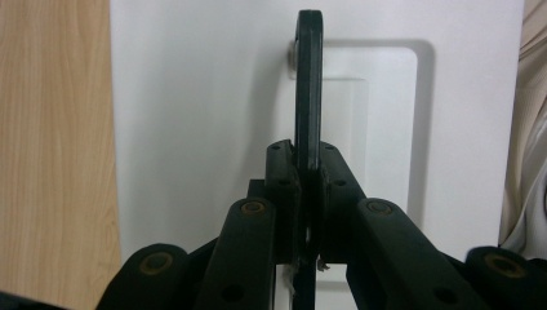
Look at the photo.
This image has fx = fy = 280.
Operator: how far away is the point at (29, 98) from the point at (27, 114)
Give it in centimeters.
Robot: 2 cm
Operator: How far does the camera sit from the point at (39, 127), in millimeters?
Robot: 353 mm
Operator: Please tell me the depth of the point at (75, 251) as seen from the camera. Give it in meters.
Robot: 0.38 m
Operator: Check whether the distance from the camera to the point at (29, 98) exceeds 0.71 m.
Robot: no
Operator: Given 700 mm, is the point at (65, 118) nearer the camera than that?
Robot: yes
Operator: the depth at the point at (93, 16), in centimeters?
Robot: 33 cm
